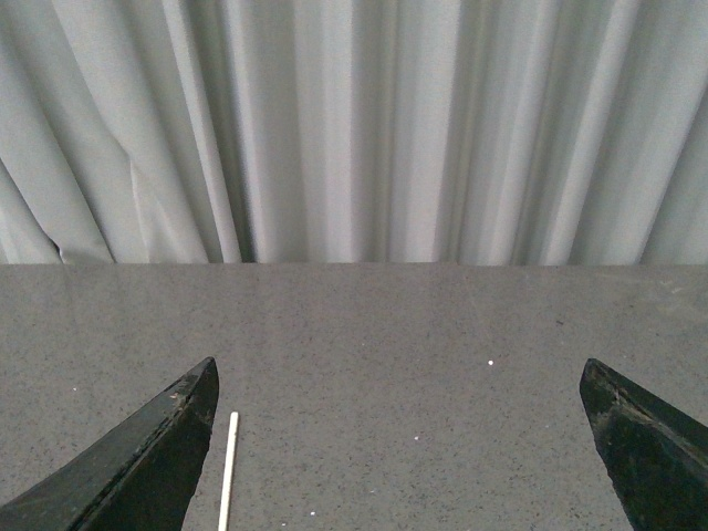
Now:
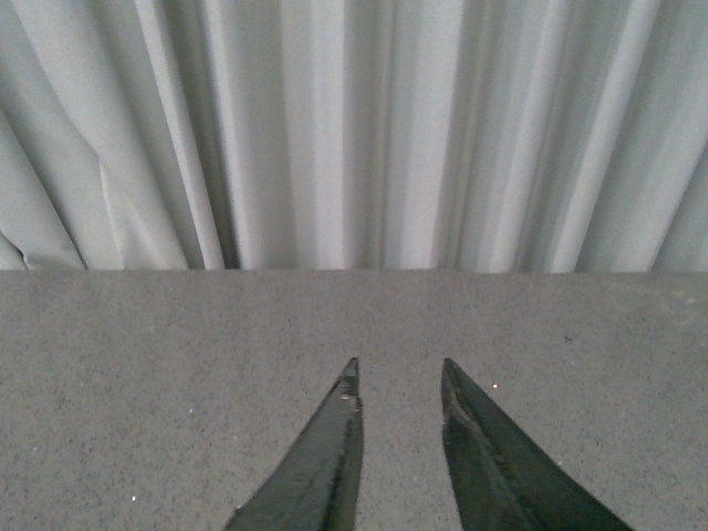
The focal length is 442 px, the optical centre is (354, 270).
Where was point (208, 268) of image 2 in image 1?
[226, 261]
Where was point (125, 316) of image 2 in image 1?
[152, 303]
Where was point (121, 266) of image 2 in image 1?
[147, 259]
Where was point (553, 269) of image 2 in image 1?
[548, 261]
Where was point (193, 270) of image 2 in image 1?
[212, 264]
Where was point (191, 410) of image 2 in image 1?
hidden
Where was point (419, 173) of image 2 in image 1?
[422, 171]
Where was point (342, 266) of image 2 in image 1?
[350, 259]
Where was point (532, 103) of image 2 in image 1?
[524, 106]
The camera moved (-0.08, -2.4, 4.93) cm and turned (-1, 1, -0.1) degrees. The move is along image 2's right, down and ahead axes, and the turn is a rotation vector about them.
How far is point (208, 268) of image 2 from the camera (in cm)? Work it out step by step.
In image 1: (226, 261)
Lens distortion: small
With the camera's turn undone = (226, 261) rotated by (1, -1, 0.1) degrees = (218, 253)
Parallax in y = 253 - 268 = -15 px
Pixels from centre = 253 - 270 = -17 px
Depth = (focal length * move down - pixels from centre * move ahead) / parallax = (442 * (-2.4) - (-17) * 4.93) / (-15) = (-1060.8 - (-83.81)) / (-15) = -976.99 / (-15) = 65.1 cm
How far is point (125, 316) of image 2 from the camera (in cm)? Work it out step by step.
In image 1: (152, 303)
Lens distortion: small
With the camera's turn undone = (152, 303) rotated by (1, -1, 0.1) degrees = (143, 295)
Parallax in y = 295 - 316 = -21 px
Pixels from centre = 295 - 270 = 25 px
Depth = (focal length * move down - pixels from centre * move ahead) / parallax = (442 * (-2.4) - 25 * 4.93) / (-21) = (-1060.8 - 123.25) / (-21) = -1184.05 / (-21) = 56.4 cm
